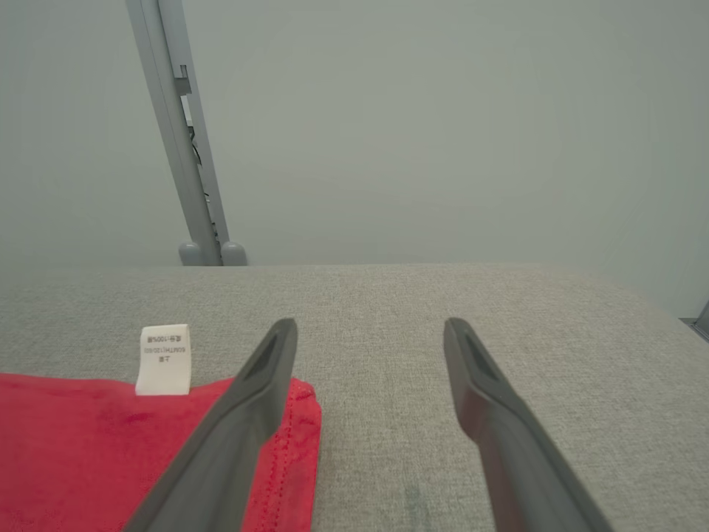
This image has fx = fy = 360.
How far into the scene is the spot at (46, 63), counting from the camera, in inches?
The range from the camera to the spot at (46, 63) is 19.7 inches.
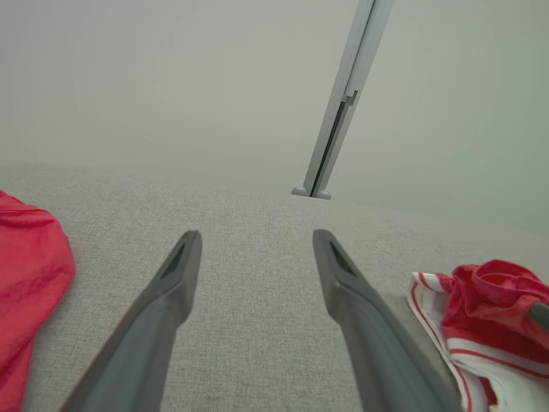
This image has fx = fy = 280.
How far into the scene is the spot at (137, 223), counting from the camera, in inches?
The range from the camera to the spot at (137, 223) is 11.2 inches.
